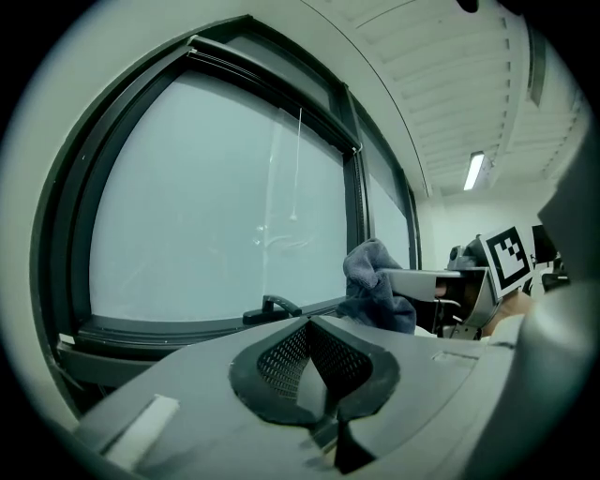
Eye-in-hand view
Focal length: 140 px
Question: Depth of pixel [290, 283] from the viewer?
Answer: Approximately 15.5 in.

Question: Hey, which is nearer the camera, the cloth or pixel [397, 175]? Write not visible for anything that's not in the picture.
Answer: The cloth is closer.

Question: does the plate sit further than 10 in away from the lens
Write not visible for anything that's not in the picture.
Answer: not visible

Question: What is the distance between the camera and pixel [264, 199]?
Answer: It's 14.5 in away.

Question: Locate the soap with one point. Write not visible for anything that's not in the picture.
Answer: not visible

